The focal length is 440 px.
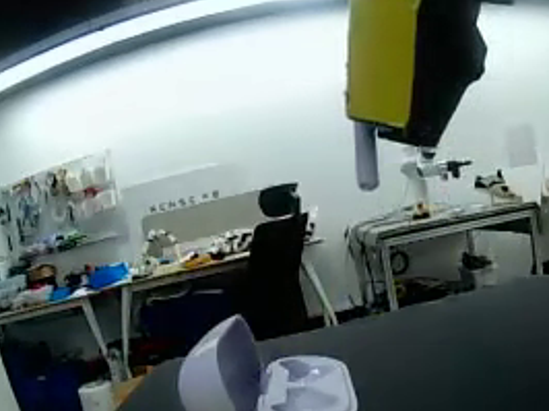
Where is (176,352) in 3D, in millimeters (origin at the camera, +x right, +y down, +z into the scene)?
(-618, 884, 2533)

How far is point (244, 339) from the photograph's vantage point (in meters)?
0.119

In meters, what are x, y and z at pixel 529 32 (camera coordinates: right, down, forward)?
(2.111, -1.582, 3.076)

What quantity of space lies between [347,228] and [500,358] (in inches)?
107.40

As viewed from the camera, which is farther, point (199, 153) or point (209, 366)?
point (199, 153)

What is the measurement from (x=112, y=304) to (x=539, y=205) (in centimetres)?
287.1

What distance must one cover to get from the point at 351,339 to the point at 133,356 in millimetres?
2440

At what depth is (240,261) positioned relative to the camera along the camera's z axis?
8.249 feet

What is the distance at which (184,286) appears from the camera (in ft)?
9.070

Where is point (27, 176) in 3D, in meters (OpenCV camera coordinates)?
(-2.042, -0.304, 3.204)

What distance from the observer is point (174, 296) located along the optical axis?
2.601 m

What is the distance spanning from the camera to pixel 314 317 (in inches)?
119.59

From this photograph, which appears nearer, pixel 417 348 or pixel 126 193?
pixel 417 348

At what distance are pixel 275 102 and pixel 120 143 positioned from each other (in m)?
1.215

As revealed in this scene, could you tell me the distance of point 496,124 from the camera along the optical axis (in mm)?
3038

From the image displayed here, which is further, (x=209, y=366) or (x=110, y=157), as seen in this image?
(x=110, y=157)

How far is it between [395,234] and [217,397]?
222.8cm

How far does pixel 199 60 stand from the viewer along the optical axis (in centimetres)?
324.0

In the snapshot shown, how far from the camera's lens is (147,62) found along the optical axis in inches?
128.08

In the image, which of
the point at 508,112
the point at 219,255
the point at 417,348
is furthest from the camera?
the point at 508,112

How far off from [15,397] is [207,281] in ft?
4.994

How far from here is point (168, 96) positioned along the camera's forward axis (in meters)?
3.225

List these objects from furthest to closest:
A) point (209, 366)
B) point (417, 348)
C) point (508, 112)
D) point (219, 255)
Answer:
1. point (508, 112)
2. point (219, 255)
3. point (417, 348)
4. point (209, 366)
